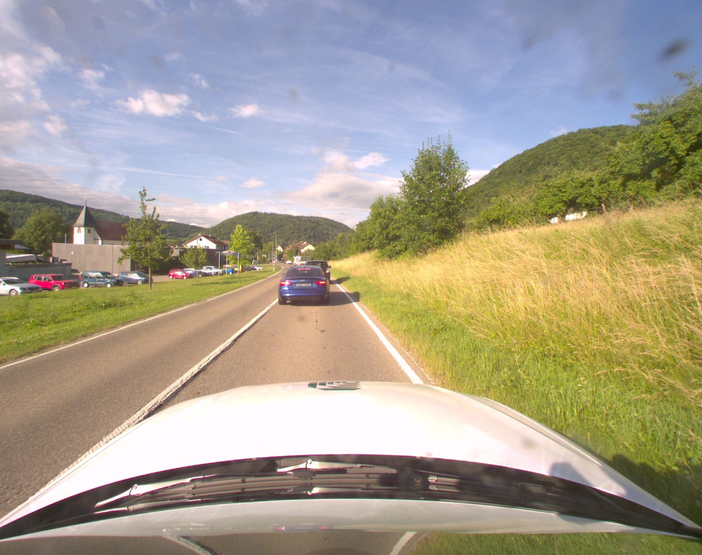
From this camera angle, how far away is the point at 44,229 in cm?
6302

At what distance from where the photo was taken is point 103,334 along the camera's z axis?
6514mm

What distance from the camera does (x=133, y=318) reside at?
836 cm

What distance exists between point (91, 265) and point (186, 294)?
166 feet

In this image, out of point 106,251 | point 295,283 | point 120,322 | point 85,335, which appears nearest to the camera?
point 85,335

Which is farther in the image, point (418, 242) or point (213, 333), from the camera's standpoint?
point (418, 242)

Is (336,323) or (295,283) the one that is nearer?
(336,323)

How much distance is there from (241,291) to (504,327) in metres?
13.4

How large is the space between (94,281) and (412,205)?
33660 millimetres

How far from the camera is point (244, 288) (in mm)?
18505

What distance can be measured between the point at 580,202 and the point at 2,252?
63.5m

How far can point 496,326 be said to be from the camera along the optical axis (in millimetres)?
6453

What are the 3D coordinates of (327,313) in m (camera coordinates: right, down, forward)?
(-0.70, 1.03, 9.34)

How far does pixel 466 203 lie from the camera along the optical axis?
20851mm

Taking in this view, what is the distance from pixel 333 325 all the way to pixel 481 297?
370 cm

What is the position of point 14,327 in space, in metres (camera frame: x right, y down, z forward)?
(-10.55, 1.54, 9.40)

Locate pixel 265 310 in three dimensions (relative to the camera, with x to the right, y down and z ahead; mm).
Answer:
(-2701, 1012, 9848)

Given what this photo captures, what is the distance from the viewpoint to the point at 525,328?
5.83 meters

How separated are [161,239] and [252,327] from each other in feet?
62.6

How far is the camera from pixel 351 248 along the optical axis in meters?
51.7

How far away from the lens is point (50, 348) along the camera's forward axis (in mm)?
5532

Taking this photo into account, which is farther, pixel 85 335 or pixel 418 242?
pixel 418 242

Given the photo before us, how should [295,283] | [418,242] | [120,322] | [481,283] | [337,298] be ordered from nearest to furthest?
[120,322] → [481,283] → [295,283] → [337,298] → [418,242]
